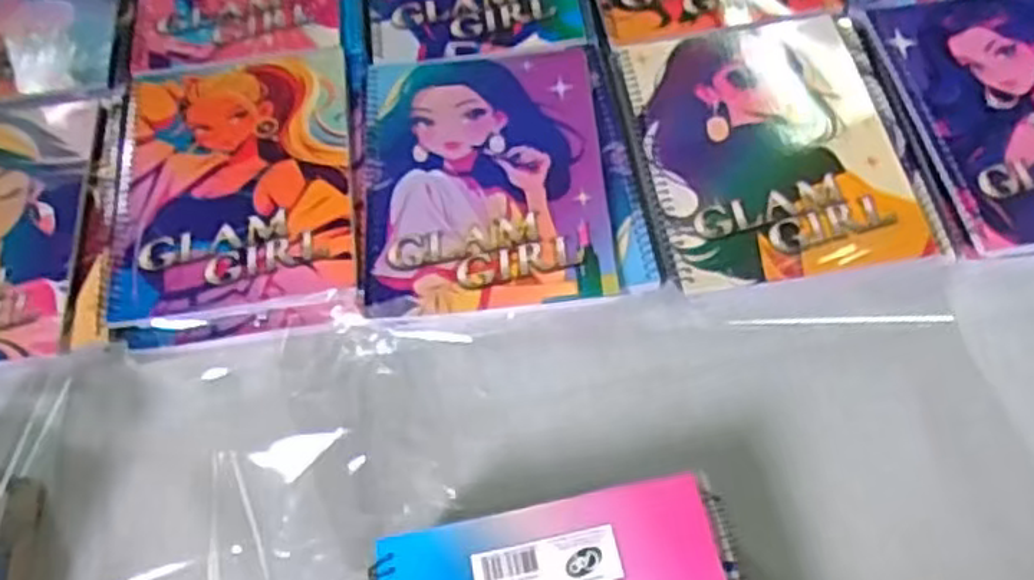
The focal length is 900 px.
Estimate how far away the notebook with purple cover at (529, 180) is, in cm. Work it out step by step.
Endpoints: (362, 231), (650, 233)
Physical size ≈ 17.9 cm
Apparent size = √((650 − 362)² + (233 − 231)²) = 288 px
Depth = focal length × physical size / apparent size = 900 × 17.9 / 288 = 55.9 cm
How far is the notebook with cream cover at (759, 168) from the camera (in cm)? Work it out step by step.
Endpoints: (653, 190), (898, 146)
Physical size ≈ 15.3 cm
Apparent size = √((898 − 653)² + (190 − 146)²) = 249 px
Depth = focal length × physical size / apparent size = 900 × 15.3 / 249 = 55.3 cm
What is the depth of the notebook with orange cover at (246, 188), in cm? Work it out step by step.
Endpoints: (236, 63), (236, 308)
Physical size ≈ 15.5 cm
Apparent size = 308 − 63 = 245 px
Depth = focal length × physical size / apparent size = 900 × 15.5 / 245 = 56.9 cm
